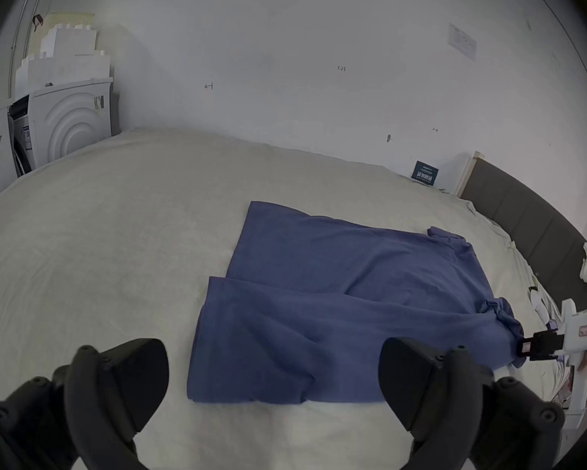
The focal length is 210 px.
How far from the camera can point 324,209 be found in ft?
1.619

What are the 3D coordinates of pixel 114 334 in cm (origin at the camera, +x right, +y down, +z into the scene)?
(-19.5, 11.0, 16.2)

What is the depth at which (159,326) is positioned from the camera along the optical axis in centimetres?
19.2

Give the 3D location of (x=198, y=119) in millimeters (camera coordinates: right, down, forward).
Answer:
(-497, -627, 963)

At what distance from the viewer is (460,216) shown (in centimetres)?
74.7

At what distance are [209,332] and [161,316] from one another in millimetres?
62

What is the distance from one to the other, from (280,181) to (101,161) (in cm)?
59.7

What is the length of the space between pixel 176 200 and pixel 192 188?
62 millimetres

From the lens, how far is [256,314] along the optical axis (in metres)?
0.236

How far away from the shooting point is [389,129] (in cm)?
99.1

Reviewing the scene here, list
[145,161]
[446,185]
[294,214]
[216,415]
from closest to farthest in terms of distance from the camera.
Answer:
1. [216,415]
2. [294,214]
3. [145,161]
4. [446,185]

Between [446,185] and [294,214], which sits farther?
[446,185]

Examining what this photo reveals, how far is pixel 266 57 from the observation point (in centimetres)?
79.9

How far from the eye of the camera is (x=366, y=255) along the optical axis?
374 mm

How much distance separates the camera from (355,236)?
413 mm

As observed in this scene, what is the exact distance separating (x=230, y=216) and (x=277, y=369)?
279 millimetres

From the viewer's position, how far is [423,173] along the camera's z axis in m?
1.112

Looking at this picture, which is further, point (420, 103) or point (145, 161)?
point (420, 103)

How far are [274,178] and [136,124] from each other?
3.566 feet

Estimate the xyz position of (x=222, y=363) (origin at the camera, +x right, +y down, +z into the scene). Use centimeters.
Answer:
(-6.9, 12.9, 18.1)

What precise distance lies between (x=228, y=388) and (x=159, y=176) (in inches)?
19.90

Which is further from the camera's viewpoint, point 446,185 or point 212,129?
point 446,185

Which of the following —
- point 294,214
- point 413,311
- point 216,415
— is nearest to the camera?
point 216,415
